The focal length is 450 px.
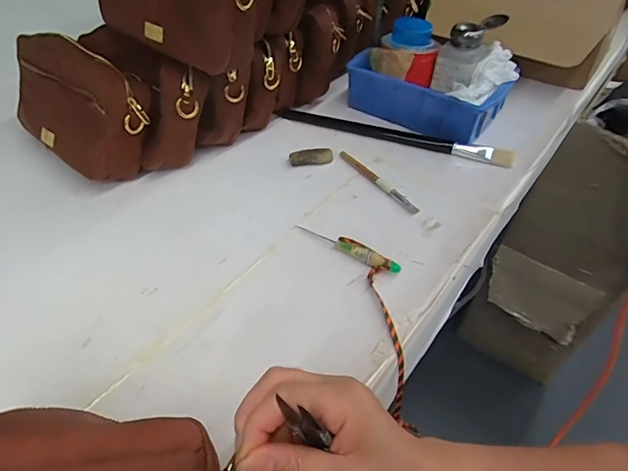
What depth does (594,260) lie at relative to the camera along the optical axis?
0.894 m

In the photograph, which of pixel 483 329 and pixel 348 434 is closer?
pixel 348 434

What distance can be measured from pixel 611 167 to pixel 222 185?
25.32 inches

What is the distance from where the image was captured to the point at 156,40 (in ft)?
1.578

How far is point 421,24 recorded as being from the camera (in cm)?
61.3

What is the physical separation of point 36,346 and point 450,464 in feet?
1.099

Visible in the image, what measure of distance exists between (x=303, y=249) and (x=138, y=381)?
18.9cm

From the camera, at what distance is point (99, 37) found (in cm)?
53.5

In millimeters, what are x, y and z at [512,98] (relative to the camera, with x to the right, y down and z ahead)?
(324, -223, 732)

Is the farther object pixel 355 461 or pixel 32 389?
pixel 32 389

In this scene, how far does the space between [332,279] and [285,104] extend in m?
0.304

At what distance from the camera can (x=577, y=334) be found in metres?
0.982

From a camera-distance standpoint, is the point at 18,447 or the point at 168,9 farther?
the point at 168,9

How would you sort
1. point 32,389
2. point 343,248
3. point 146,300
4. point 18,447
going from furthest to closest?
point 343,248 > point 146,300 > point 32,389 > point 18,447

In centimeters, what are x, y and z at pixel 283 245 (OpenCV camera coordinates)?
(-3.1, 1.1, 45.1)

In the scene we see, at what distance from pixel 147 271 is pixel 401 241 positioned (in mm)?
251

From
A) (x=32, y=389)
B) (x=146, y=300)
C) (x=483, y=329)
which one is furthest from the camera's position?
(x=483, y=329)

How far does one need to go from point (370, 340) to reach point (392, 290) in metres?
0.054

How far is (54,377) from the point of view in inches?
13.85

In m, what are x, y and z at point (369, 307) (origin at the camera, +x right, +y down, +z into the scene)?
(0.049, 0.064, 0.398)

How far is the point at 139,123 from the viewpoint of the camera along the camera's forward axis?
47.8cm

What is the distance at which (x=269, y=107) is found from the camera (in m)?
0.581

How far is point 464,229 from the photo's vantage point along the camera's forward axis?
47.1 centimetres
